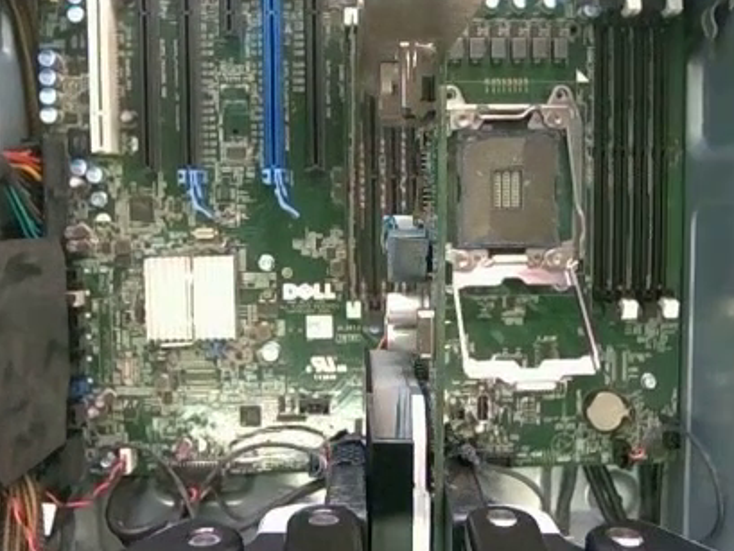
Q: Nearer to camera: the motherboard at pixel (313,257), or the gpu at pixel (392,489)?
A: The gpu.
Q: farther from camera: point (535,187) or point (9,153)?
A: Point (535,187) is further away.
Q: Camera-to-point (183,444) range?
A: Close to 14.1 in.
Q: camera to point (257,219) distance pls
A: Approximately 13.8 in.
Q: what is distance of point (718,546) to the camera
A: I'd estimate 13.1 in.
